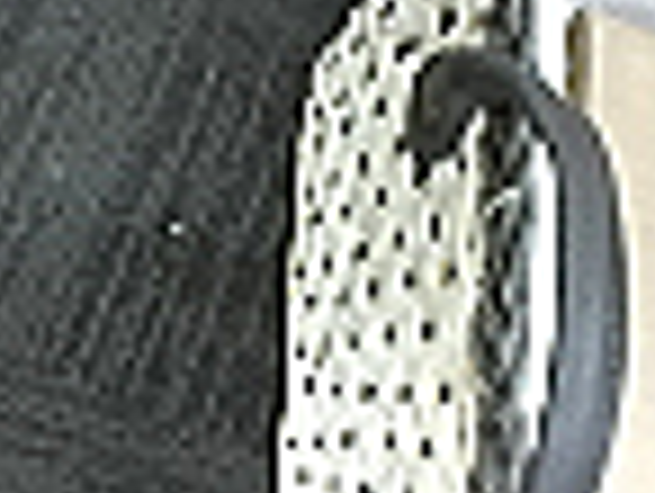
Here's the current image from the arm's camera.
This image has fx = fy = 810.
Give me the depth of the spot at pixel (x=219, y=138). It's roughly 35.3 centimeters from the lens.
The spot at pixel (x=390, y=201) is how far from the camera? Somewhere near 26.4 centimeters.
At what distance from the camera does the spot at pixel (x=578, y=354) appear? 13.8 centimeters or so.
Depth reading at the spot at pixel (x=309, y=434)? 30.1 centimeters or so.
